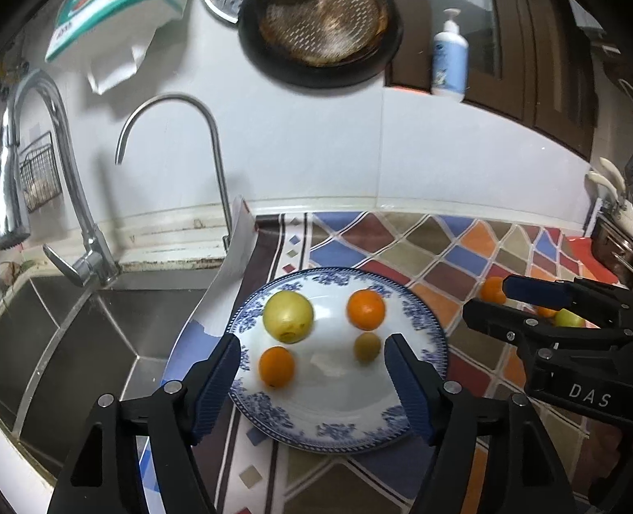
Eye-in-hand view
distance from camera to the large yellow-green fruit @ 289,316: 21.4 centimetres.
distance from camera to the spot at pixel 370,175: 38.5 centimetres.
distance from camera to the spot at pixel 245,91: 30.0 centimetres.
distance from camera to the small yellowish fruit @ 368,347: 20.6 centimetres.
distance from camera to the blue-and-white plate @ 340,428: 15.5 centimetres.
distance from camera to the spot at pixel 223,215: 39.8 centimetres.
